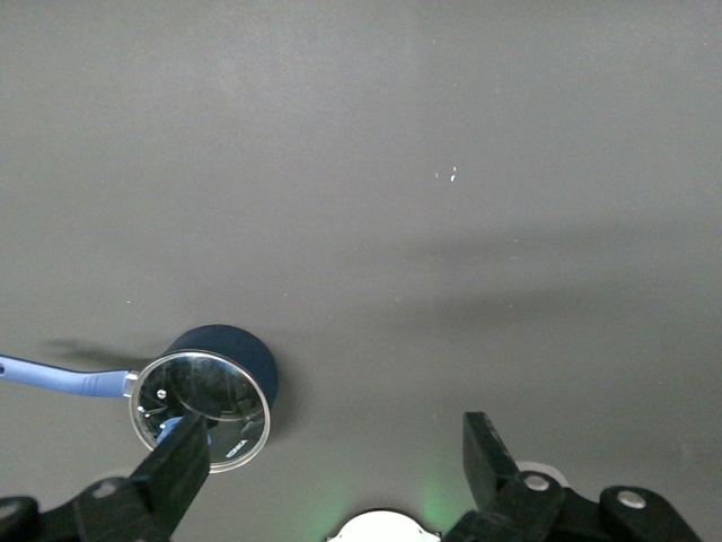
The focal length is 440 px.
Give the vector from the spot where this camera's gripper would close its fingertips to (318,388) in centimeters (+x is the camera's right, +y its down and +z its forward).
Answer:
(-5.4, 9.6, 44.7)

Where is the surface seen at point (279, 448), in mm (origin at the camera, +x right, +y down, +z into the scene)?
(-127, 257, 648)

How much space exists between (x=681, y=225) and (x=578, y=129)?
0.585ft

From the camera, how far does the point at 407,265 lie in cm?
54.9

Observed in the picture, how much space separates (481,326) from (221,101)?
419 millimetres

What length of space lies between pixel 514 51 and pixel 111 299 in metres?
0.580

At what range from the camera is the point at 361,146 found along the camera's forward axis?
19.85 inches

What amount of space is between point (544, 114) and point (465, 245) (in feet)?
0.561

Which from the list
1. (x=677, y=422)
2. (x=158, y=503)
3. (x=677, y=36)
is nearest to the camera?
(x=158, y=503)

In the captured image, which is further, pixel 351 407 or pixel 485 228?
pixel 351 407

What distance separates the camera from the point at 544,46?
18.29 inches

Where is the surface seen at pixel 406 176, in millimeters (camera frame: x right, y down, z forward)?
(49, -116, 514)

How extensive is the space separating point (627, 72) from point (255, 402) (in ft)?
1.885

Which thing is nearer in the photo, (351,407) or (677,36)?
(677,36)

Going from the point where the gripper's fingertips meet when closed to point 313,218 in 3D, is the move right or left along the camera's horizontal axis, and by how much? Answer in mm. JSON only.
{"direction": "left", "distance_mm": 53}

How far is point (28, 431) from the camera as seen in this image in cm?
64.6

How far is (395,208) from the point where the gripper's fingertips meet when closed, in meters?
0.392

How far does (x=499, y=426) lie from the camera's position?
0.622 meters

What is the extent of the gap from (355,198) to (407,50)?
0.170 m

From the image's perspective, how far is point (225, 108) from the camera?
496 mm

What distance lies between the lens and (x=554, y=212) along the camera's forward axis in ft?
1.712

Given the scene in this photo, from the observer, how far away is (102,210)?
0.538 meters

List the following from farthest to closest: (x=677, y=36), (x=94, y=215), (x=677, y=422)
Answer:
(x=677, y=422)
(x=94, y=215)
(x=677, y=36)

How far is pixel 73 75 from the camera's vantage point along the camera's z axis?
489 mm

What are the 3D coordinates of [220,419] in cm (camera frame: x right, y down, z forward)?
(-18.5, 18.4, 55.8)

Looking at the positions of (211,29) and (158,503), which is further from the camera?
(211,29)

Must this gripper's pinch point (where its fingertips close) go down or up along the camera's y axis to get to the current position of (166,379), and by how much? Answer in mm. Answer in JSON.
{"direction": "down", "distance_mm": 64}
